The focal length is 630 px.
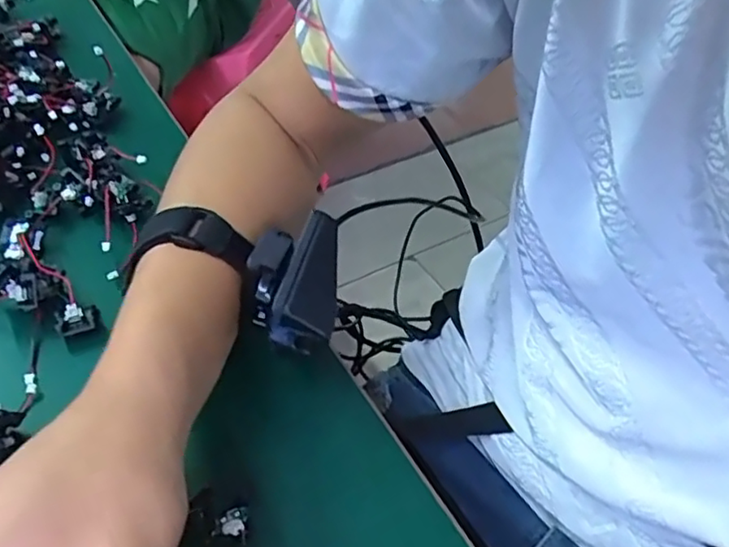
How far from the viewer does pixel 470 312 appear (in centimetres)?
46.0

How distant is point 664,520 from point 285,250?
24.9cm

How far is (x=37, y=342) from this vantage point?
0.33m

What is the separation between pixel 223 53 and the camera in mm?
1031

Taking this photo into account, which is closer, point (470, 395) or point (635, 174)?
point (635, 174)

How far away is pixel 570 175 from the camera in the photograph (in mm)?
283

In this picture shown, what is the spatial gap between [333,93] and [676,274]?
7.24 inches

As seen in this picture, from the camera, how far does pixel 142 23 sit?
0.89m

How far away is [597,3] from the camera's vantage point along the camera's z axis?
231mm

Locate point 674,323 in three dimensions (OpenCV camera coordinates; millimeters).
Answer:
(146, 24, 298)

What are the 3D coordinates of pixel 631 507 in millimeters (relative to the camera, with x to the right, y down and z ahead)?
(148, 130, 350)

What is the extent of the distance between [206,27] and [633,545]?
2.879 feet

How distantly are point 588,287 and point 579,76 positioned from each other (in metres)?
0.11

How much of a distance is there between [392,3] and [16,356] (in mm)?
254

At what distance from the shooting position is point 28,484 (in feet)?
0.58

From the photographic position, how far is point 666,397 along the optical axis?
0.33m

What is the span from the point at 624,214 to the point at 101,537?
0.23 m

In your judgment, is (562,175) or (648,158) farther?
(562,175)

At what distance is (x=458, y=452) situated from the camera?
15.76 inches

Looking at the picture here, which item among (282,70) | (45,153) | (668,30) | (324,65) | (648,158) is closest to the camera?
(668,30)

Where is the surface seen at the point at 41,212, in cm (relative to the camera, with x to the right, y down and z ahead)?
(-19.6, -3.7, 37.9)

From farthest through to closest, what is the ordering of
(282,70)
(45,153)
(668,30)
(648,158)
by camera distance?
(45,153), (282,70), (648,158), (668,30)
